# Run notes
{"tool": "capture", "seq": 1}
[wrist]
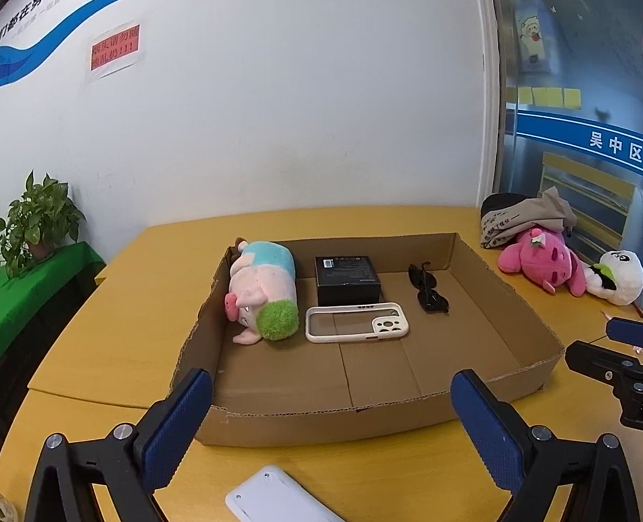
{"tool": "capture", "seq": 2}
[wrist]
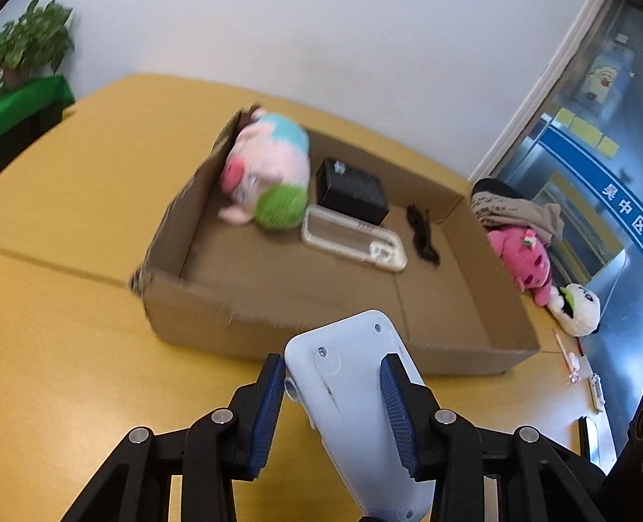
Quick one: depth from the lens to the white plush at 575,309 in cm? Around 51.2 cm.
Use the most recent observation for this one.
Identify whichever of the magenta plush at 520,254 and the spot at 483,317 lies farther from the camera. The magenta plush at 520,254 is the more distant one.
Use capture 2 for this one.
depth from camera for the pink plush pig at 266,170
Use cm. Approximately 27.1 cm.
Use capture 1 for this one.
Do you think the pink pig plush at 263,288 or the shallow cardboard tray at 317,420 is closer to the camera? It's the shallow cardboard tray.
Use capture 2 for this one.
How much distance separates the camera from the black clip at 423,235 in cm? 46.0 cm or so.
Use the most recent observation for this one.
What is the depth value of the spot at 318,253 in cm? 33.7 cm, roughly.
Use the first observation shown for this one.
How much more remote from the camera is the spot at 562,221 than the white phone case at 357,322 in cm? It's 11.3 cm farther away.
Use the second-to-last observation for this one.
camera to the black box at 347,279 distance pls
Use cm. The black box at 347,279 sits about 46.0 cm away.
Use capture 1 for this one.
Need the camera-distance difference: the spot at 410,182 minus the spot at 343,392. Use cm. The gap is 70.0 cm.
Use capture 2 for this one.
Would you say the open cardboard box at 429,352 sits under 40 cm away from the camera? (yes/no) Yes.
